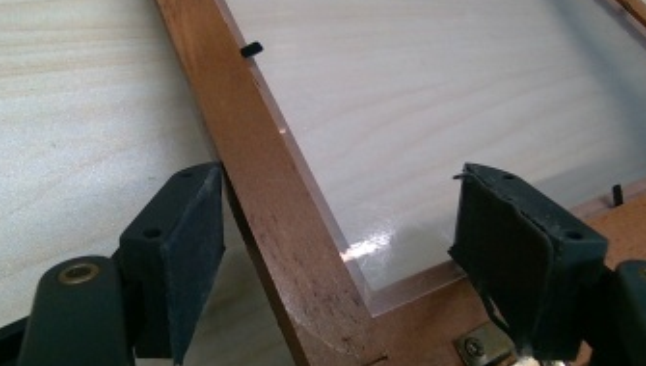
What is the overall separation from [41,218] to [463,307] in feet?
0.361

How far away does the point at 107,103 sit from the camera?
0.426 feet

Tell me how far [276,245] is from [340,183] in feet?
0.212

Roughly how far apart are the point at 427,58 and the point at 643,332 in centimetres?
16.1

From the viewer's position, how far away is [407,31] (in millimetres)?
199

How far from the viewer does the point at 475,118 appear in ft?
0.635

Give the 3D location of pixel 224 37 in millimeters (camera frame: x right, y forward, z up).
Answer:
(-29, 120, 43)

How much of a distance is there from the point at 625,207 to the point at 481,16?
0.443 ft

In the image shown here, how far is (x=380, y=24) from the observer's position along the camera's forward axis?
0.634 ft

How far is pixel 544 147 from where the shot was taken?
206mm

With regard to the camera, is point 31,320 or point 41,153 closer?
point 31,320

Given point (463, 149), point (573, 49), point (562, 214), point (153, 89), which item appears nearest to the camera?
point (562, 214)

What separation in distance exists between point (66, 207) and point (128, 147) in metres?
0.025

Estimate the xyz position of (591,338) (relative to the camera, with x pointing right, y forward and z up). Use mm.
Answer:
(44, 70, -25)

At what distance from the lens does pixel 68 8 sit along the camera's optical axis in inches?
5.37

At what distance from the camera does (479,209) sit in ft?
0.298

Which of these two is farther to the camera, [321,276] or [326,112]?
[326,112]

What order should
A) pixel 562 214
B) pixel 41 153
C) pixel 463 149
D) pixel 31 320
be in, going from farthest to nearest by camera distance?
pixel 463 149 → pixel 41 153 → pixel 562 214 → pixel 31 320

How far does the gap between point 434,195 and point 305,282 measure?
0.307 feet

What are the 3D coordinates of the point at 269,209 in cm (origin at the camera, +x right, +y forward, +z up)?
(-1.2, 9.5, -0.6)

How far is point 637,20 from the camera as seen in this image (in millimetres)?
226

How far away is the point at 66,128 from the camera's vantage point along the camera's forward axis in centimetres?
12.2

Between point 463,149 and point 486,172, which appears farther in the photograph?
point 463,149
